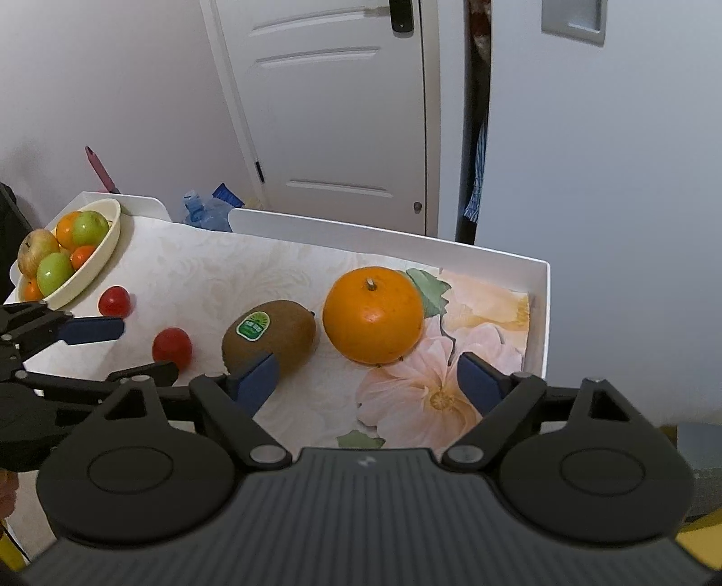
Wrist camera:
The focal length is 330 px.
In this image, which is closer: the surface at (572, 225) or the kiwi at (269, 337)?

The kiwi at (269, 337)

For the surface at (515, 84) and the surface at (155, 406), how much farther from the camera is the first? Round it.

5 inches

From the camera's viewpoint, is the orange at (373, 313) closer in than the surface at (259, 95)? (Y/N)

Y

the camera and the surface at (332, 126) less than 60 inches apart? (Y/N)

Y

Depth to the surface at (395, 184), please. Round it.

49 inches

How far away does the surface at (342, 144) sit from the point where this was shot? Round it.

47 inches

distance from the orange at (373, 313) to the surface at (395, 184)? Round it.

45 inches

